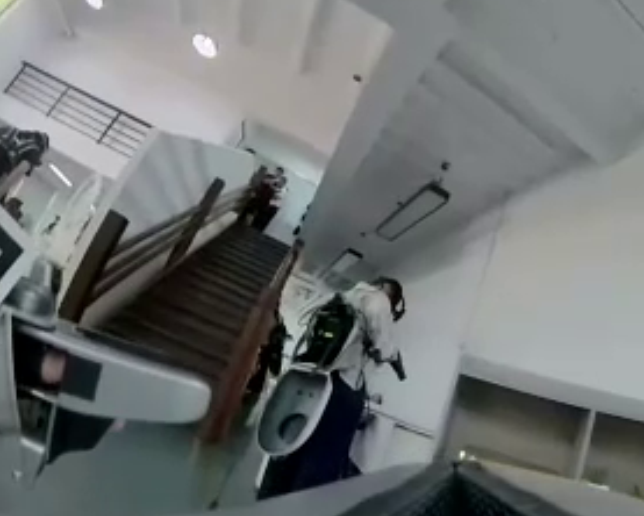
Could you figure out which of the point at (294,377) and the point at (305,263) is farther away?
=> point at (305,263)
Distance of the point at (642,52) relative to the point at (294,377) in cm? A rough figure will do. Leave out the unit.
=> 229
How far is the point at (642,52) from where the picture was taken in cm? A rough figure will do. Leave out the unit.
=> 101
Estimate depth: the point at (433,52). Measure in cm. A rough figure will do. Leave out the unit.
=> 150
